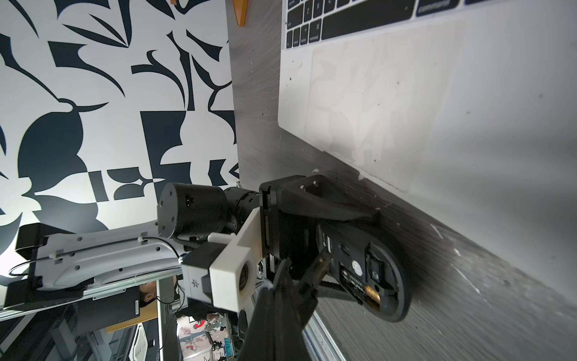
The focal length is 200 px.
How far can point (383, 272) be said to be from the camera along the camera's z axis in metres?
0.130

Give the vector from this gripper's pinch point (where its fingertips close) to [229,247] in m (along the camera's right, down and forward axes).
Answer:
(-0.038, -0.003, 0.061)

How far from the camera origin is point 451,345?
0.393 feet

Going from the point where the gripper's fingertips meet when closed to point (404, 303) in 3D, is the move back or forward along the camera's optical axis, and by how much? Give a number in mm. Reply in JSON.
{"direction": "forward", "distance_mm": 28}

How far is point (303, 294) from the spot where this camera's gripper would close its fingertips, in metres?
0.023

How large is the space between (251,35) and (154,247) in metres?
0.406

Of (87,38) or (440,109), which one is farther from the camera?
(87,38)

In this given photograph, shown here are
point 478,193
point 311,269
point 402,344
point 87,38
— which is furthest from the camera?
point 87,38

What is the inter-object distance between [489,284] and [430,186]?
0.050 metres

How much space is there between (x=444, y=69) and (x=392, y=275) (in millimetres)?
111

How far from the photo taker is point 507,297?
0.094 metres

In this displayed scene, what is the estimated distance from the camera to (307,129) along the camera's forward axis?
9.32 inches

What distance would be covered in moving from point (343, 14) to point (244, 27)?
36.4cm

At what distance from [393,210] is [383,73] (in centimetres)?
8.9

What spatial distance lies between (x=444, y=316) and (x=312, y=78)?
0.211 metres

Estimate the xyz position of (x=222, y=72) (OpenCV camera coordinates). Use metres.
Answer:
(-0.188, -0.348, 0.691)

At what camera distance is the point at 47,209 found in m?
0.606

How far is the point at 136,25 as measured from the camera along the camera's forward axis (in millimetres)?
576

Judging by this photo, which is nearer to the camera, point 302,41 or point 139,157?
point 302,41

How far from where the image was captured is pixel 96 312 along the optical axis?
787 mm

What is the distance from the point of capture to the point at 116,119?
615mm

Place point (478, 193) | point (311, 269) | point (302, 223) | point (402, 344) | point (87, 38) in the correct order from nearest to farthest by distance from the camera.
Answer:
point (478, 193), point (311, 269), point (402, 344), point (302, 223), point (87, 38)

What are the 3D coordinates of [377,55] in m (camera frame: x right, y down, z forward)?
(0.068, -0.081, 0.139)

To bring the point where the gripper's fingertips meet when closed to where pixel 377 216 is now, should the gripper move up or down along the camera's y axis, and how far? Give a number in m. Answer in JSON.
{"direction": "up", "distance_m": 0.025}

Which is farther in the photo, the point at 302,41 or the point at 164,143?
the point at 164,143

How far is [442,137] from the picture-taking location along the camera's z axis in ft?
0.354

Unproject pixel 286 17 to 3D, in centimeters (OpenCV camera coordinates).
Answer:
(1.2, -19.1, 25.0)
